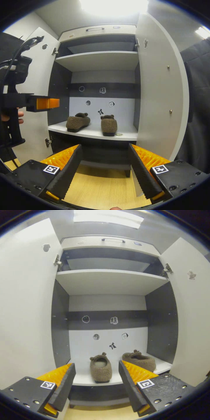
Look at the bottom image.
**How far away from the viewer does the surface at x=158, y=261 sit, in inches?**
Close to 14.8 inches.

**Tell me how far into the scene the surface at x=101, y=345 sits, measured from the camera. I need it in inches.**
It's about 20.3 inches away.

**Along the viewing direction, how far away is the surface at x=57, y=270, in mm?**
Close to 323 millimeters.

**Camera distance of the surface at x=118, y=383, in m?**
That's 0.278 meters.

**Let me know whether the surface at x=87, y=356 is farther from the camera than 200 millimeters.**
Yes

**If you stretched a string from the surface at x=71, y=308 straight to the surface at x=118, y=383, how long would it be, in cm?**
I get 50.4 centimeters.

